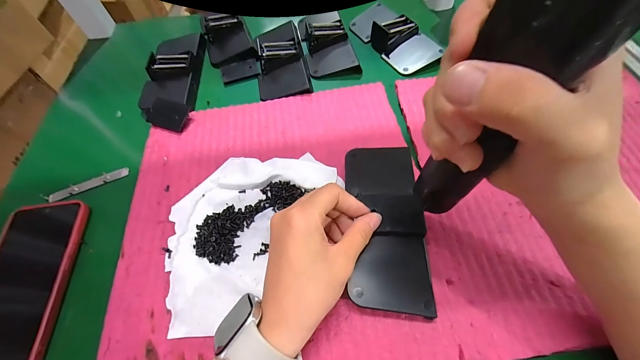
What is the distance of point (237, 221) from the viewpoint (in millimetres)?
285

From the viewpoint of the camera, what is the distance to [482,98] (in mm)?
104

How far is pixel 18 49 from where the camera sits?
3.329 ft

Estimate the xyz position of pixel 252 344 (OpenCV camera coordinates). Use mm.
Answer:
(-42, 104, 178)

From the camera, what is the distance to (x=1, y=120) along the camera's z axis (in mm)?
1060

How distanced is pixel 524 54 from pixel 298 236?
15.5 cm

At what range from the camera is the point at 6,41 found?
0.967 meters

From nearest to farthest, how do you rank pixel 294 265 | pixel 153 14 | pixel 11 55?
pixel 294 265 → pixel 11 55 → pixel 153 14

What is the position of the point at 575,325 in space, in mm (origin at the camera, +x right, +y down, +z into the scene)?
(204, 116, 224)

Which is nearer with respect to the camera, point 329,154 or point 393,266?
point 393,266

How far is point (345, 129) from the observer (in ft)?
1.142

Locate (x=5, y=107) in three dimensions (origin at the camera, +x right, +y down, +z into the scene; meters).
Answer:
(-1.181, -0.271, 1.058)

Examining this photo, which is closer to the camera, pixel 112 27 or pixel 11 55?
pixel 112 27

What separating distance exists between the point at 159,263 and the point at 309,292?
16.7 centimetres

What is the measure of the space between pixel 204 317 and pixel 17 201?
295 millimetres

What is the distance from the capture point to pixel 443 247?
265 mm

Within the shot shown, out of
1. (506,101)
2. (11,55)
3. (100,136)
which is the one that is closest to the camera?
(506,101)

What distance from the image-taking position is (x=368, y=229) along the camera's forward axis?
0.766 ft

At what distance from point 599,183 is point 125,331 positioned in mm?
342

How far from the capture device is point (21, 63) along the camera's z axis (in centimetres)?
104.1

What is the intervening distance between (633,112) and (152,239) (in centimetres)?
56.8

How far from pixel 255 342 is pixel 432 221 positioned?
0.194 meters

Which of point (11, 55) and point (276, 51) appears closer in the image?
point (276, 51)
